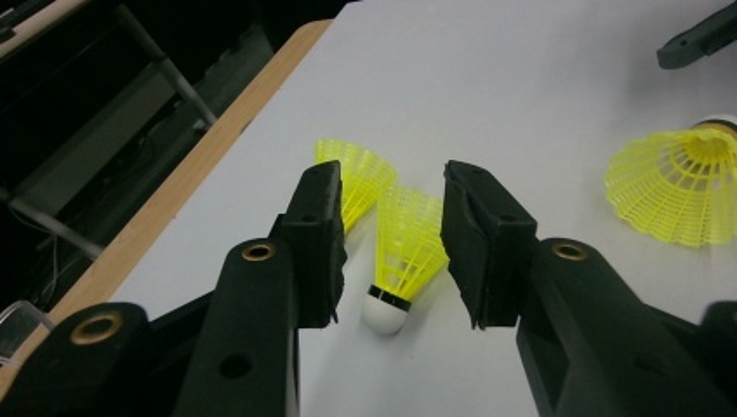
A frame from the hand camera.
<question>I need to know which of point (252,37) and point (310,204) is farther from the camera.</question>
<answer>point (252,37)</answer>
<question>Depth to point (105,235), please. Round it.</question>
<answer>roughly 62 inches</answer>
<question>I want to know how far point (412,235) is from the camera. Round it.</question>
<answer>roughly 8 inches</answer>
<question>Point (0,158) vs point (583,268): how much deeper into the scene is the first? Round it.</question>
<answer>roughly 45 inches</answer>
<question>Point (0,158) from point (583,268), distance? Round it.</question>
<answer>roughly 67 inches</answer>
